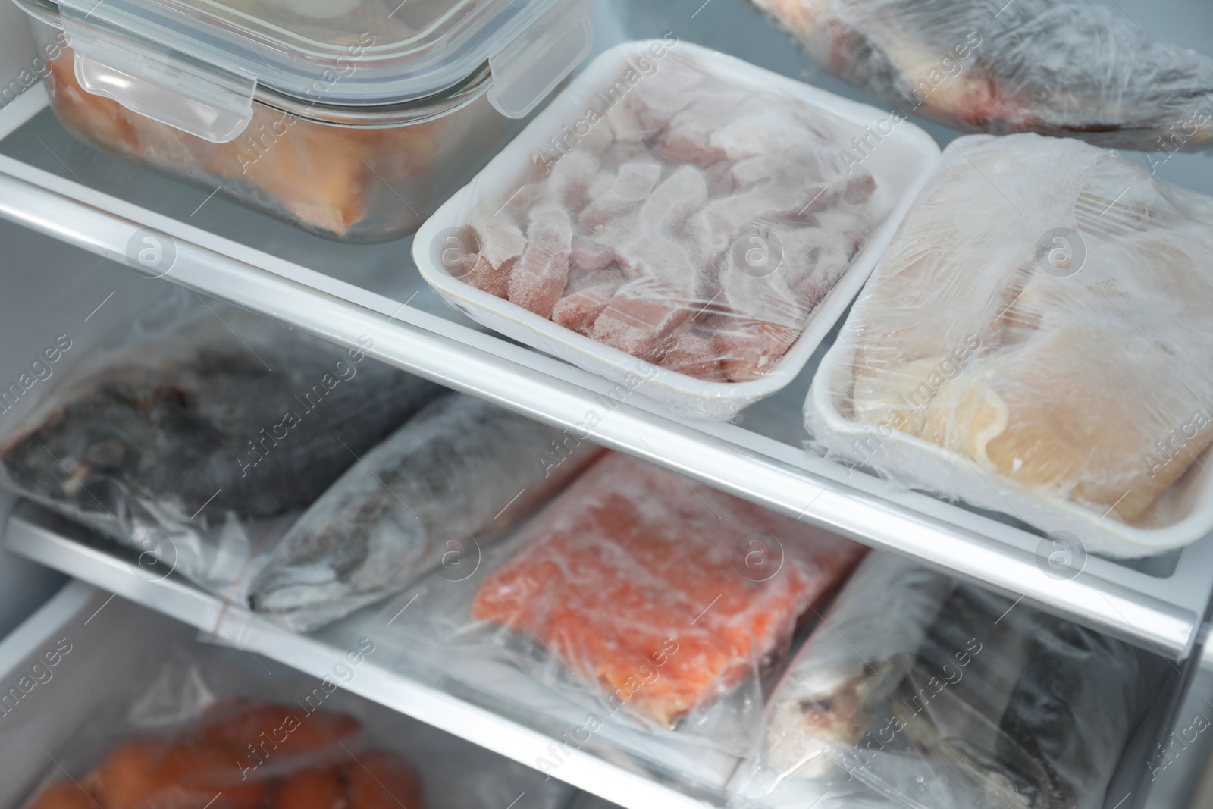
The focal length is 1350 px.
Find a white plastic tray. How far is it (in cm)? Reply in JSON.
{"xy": [631, 371], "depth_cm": 44.5}
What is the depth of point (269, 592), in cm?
60.0
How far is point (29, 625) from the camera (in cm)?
64.8
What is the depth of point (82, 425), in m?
0.627
